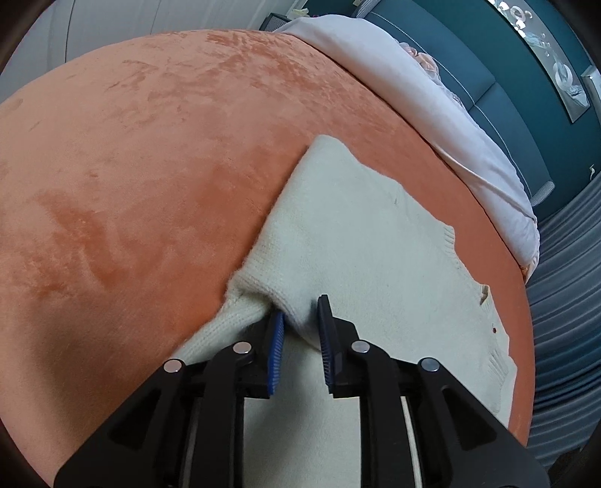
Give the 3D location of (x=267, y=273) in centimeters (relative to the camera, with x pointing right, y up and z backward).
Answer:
(-1.6, -1.4, -11.6)

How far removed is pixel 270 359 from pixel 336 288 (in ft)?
0.253

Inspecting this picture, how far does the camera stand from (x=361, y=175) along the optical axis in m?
0.217

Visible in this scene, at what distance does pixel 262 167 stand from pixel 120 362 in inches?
6.24

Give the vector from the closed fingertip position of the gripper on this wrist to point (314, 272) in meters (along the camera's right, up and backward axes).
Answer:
(0.009, 0.019, -0.005)

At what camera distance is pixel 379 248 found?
18.6cm

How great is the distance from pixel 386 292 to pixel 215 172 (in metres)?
0.153

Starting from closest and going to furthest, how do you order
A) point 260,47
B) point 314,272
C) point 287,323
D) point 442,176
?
point 287,323, point 314,272, point 260,47, point 442,176

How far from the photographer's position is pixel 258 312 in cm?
11.0

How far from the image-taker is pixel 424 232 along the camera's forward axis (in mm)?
247

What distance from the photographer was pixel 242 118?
0.186 metres

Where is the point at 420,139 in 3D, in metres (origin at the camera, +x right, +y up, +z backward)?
(0.357, 0.315, -0.568)

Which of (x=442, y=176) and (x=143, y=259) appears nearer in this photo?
(x=143, y=259)

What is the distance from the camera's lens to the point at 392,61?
501 millimetres

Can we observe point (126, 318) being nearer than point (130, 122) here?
Yes

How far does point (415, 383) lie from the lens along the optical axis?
0.204 ft

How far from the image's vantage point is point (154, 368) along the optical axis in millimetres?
79

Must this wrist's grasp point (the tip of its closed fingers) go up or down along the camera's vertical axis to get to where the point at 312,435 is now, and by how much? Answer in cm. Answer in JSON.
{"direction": "down", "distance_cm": 6.8}

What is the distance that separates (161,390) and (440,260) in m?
0.287

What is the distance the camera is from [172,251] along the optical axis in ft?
0.357

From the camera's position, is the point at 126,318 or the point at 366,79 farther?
the point at 366,79

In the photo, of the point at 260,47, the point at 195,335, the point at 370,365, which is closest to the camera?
the point at 370,365

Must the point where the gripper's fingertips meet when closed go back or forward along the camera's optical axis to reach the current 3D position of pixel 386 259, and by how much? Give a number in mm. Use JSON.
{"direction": "forward", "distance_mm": 55}

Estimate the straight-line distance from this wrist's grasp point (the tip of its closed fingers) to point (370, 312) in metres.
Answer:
0.054

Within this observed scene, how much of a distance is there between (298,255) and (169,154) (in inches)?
4.36

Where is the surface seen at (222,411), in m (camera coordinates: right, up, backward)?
(-0.021, -0.044, -0.047)
